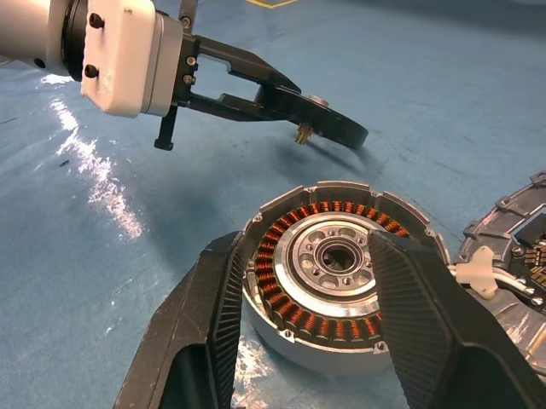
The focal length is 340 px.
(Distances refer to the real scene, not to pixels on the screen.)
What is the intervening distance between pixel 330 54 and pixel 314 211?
32.3 cm

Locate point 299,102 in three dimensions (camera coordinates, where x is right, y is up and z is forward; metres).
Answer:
(0.020, 0.070, 0.228)

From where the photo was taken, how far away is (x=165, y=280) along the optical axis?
0.194 meters

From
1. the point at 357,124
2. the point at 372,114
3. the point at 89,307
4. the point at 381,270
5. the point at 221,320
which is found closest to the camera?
the point at 221,320

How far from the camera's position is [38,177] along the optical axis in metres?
0.282

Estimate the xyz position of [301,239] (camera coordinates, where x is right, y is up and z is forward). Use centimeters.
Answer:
(1.6, -1.7, 16.7)

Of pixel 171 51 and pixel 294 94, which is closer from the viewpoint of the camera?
pixel 171 51

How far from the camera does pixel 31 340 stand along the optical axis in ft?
0.580

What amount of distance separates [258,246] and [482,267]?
0.098m

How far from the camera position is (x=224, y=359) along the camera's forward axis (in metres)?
0.070

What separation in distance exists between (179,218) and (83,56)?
111mm

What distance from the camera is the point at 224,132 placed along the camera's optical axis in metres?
0.307

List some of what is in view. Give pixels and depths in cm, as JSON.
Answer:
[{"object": "housing", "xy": [337, 265], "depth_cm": 16.5}]

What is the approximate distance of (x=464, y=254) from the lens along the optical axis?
0.144m

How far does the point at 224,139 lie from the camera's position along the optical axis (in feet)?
0.983

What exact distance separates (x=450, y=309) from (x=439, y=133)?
10.00 inches

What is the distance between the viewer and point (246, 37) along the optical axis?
0.522m

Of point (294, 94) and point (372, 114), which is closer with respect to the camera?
point (294, 94)
